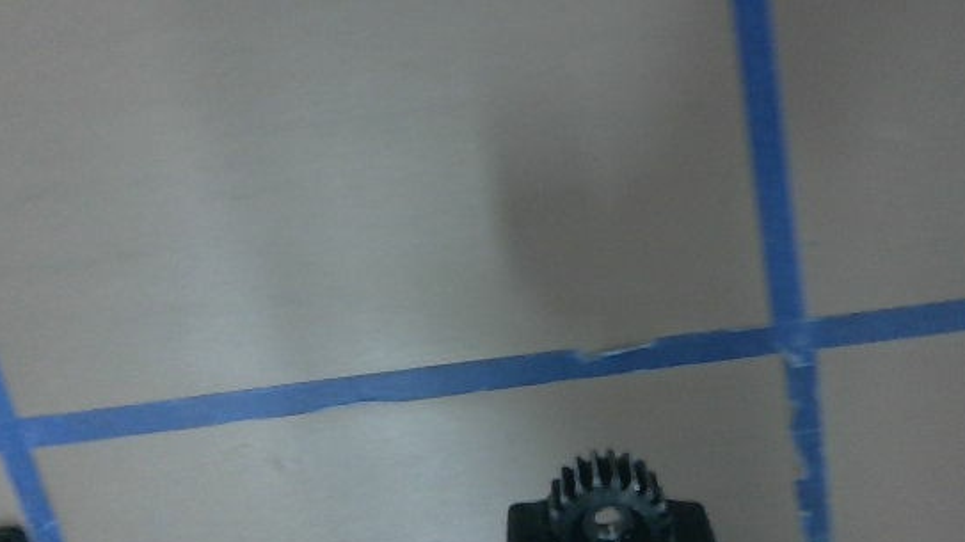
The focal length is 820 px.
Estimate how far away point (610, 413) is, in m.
0.25
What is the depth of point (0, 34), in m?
0.22
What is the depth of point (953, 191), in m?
0.23
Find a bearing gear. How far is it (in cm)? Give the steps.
Position in the image: (610, 519)
Opposite edges: (549, 524), (666, 511)
Span in pixels = √((666 − 549)² + (524 − 511)²) = 118 px
True span ≈ 2.1 cm
Depth = focal length × true span ÷ span in pixels = 820 × 2.1 ÷ 118 = 14.6 cm
